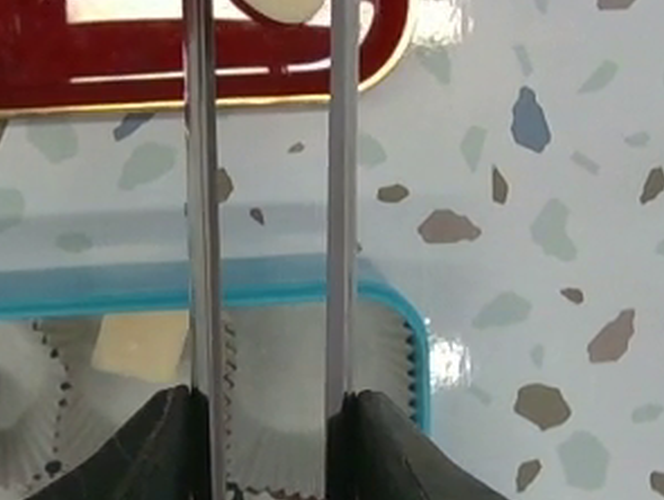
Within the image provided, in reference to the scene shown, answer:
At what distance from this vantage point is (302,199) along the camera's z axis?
29.6 cm

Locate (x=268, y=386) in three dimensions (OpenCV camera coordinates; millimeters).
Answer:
(-22, 47, 303)

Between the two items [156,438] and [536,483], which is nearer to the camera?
[156,438]

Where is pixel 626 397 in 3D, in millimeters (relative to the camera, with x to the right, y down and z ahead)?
(106, 53, 321)

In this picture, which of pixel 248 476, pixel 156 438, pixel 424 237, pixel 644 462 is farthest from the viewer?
pixel 644 462

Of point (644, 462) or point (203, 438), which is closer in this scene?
point (203, 438)

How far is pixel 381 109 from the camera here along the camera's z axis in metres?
0.295

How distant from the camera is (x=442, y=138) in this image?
0.299 metres

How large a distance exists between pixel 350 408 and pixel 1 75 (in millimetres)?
191

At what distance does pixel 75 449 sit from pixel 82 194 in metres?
0.082

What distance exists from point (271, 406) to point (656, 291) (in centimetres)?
14.1

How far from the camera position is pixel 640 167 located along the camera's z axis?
309 mm

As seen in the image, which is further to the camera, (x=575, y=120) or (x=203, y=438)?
(x=575, y=120)

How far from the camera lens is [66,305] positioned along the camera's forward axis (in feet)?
0.774

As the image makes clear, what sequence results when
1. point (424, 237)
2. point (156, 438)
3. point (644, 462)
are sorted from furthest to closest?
point (644, 462) → point (424, 237) → point (156, 438)

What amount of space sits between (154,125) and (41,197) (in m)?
0.044

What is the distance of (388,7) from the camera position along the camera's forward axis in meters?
0.278

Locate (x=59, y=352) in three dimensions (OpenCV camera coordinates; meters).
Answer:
(-0.084, 0.032, 0.268)

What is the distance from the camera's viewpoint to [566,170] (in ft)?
1.003

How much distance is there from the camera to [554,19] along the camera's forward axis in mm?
298

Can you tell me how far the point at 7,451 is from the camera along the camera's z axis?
0.926 feet

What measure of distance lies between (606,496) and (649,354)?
0.055 metres

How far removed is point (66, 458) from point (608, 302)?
191 millimetres
